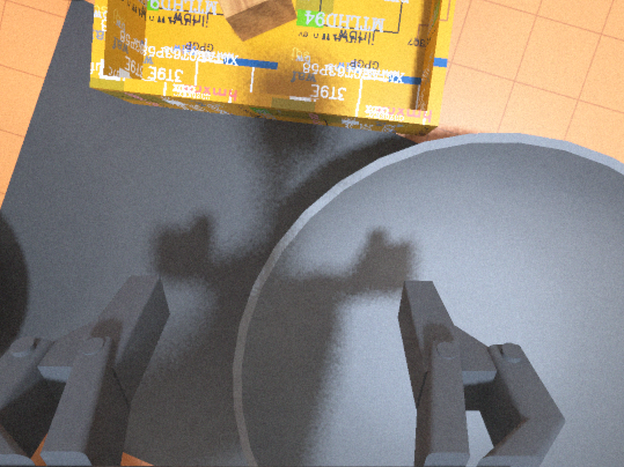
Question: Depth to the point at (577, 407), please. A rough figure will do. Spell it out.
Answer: Eighteen centimetres.

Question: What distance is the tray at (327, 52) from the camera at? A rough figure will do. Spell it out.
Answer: Nineteen centimetres.

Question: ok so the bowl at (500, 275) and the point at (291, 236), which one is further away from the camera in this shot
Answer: The bowl at (500, 275).

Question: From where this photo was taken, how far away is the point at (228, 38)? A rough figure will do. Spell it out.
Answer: Nineteen centimetres.

